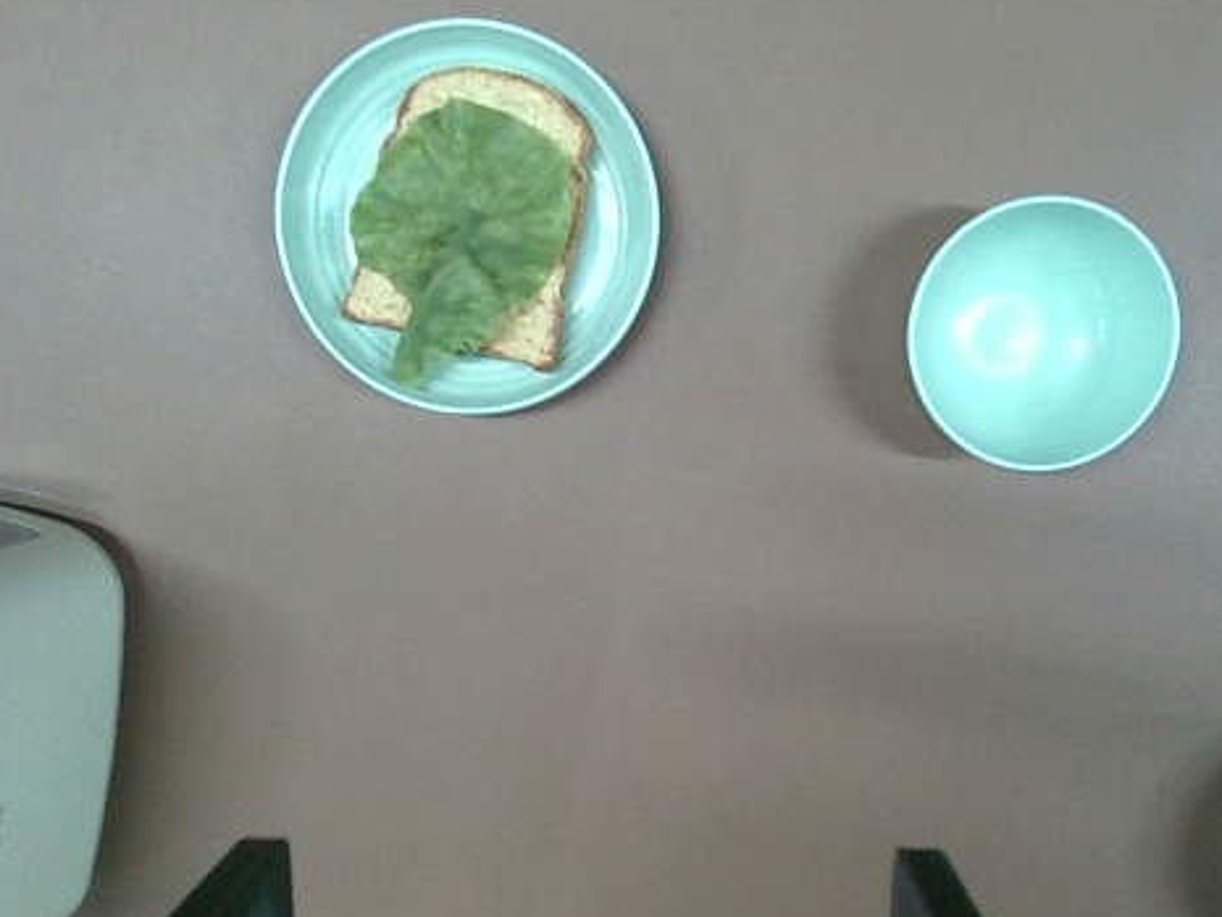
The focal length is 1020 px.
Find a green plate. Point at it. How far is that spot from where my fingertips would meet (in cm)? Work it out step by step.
Where the fingertips would meet: at (593, 903), depth: about 16.4 cm
Green plate: at (342, 127), depth: about 53.3 cm
Ahead = object depth - fingertip depth = 53.3 - 16.4 = 36.9 cm
Right of the fingertips: about -15.5 cm
Down from the fingertips: about -26.8 cm
Total distance = sqrt(ahead^2 + right^2 + down^2) = sqrt(36.9^2 + (-15.5)^2 + (-26.8)^2) = 48.2 cm
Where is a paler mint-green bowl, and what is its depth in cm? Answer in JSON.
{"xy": [1044, 329], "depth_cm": 54.5}
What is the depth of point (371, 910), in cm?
61.0
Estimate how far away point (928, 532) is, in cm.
57.3
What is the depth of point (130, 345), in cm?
56.3
